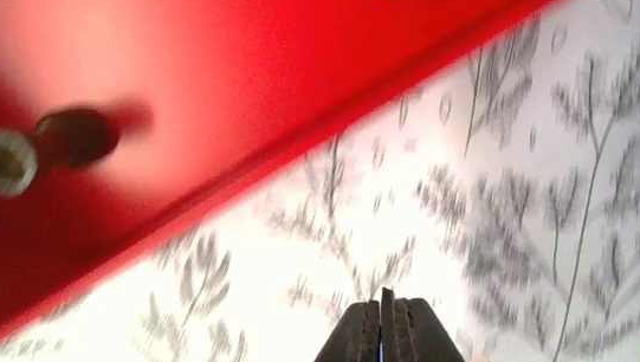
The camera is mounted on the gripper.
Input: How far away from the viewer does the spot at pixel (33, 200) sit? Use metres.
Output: 0.154 m.
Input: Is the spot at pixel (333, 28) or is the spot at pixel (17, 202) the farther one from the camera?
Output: The spot at pixel (17, 202) lies farther out.
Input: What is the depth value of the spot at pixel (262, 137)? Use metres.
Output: Roughly 0.144 m from the viewpoint.
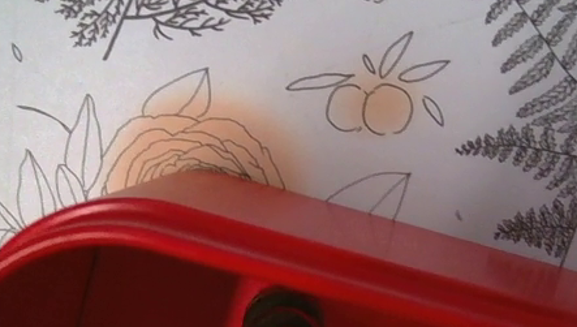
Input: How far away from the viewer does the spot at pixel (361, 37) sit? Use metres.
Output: 0.114 m.
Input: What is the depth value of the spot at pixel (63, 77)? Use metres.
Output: Roughly 0.115 m from the viewpoint.
